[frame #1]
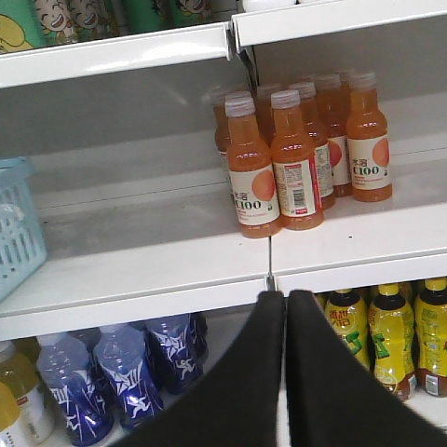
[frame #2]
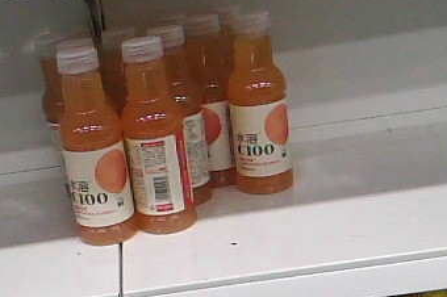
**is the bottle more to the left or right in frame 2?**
left

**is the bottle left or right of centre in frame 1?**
right

